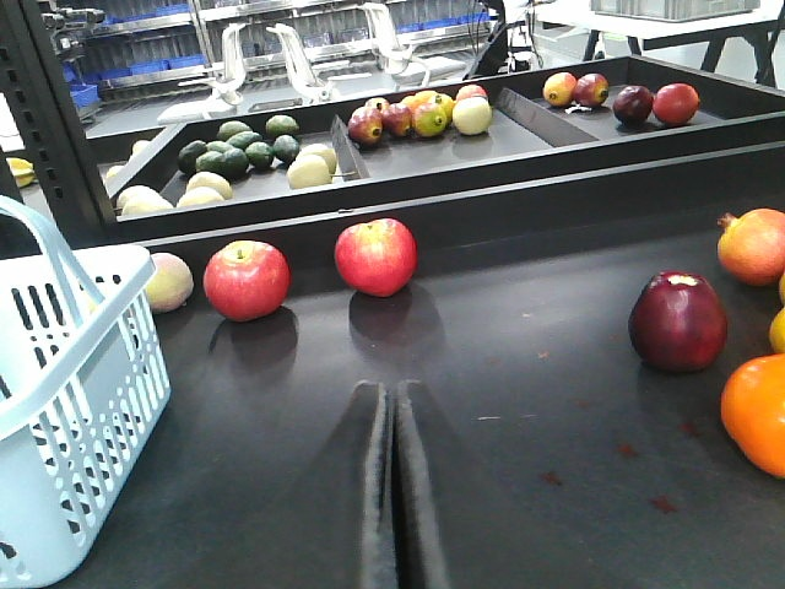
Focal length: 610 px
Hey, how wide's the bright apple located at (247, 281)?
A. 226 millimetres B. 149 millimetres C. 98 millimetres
C
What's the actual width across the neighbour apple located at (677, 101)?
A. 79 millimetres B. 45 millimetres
A
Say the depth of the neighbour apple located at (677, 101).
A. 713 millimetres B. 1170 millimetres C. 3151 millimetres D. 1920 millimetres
B
